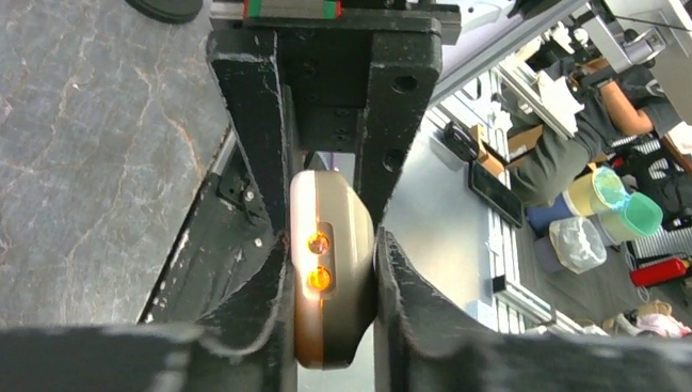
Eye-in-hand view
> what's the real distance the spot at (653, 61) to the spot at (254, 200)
They're about 80.3 cm apart.
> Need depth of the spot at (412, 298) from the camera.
About 9.0 cm from the camera.
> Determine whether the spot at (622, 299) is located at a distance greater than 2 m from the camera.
Yes.
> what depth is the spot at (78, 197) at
About 40.7 cm from the camera.
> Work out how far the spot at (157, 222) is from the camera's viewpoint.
About 44.7 cm.
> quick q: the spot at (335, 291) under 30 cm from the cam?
Yes.
